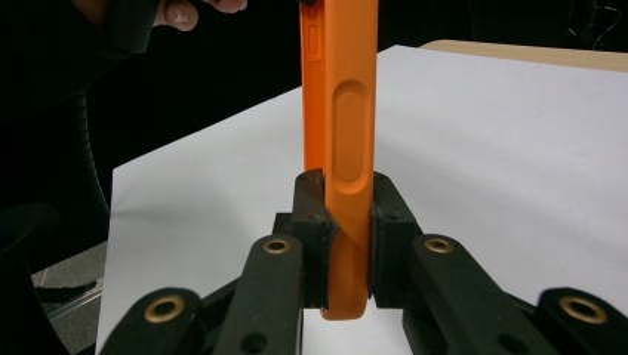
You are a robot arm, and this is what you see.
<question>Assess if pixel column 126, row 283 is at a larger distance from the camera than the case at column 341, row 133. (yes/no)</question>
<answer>Yes.</answer>
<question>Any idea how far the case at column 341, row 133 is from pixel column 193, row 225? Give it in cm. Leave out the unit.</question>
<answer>24</answer>
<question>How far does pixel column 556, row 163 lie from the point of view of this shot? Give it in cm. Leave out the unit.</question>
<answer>23</answer>
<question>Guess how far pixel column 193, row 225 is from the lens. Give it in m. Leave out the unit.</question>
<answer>0.29</answer>
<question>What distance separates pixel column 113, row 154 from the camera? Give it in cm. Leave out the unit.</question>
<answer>79</answer>
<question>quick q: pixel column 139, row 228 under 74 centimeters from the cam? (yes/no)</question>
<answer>Yes.</answer>
